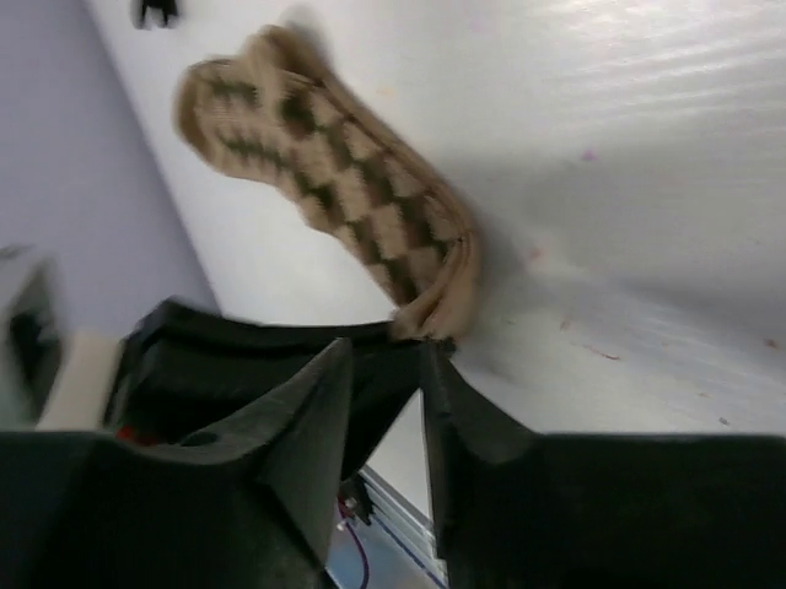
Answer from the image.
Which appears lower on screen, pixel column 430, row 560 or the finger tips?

Pixel column 430, row 560.

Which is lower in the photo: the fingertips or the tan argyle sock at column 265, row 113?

The fingertips.

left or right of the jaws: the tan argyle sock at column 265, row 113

Left.

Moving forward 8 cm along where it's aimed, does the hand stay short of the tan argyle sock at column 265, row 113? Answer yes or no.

Yes.

